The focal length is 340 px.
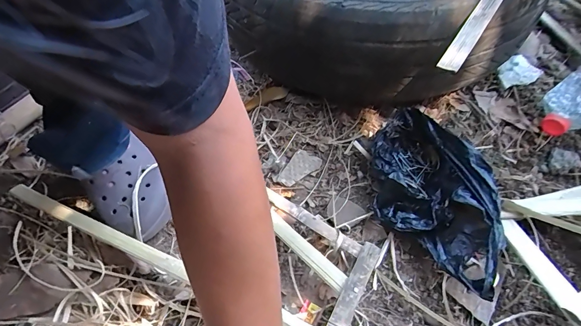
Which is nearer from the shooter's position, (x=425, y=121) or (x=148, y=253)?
(x=148, y=253)

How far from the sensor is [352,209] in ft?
1.54

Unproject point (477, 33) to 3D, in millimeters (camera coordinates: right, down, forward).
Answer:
(227, -157, 407)

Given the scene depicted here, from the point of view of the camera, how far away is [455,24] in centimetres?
44.0

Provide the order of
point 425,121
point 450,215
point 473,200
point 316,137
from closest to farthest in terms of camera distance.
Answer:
point 473,200 → point 450,215 → point 425,121 → point 316,137

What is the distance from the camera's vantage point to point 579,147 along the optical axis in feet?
1.78

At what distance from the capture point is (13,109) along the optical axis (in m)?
0.56

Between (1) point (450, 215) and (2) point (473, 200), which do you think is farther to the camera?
(1) point (450, 215)

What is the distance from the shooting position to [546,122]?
0.52 m

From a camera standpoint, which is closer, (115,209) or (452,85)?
(115,209)

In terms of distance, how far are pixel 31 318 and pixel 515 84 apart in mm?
821

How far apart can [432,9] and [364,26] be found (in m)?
0.09

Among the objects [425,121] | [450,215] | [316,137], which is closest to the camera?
[450,215]

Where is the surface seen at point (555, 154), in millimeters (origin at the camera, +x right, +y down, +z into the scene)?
(413, -14, 524)

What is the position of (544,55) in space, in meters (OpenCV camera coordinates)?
(0.502, -0.213, 0.665)

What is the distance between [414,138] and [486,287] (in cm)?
23.6

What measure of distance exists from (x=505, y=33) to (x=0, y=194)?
80.4 cm

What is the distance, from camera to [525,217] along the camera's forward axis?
0.45 meters

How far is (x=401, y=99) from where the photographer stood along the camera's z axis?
534 mm

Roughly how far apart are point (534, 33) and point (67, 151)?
872mm

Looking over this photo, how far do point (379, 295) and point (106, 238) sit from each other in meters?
0.36

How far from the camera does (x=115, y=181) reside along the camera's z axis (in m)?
0.47

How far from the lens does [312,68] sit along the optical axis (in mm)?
522
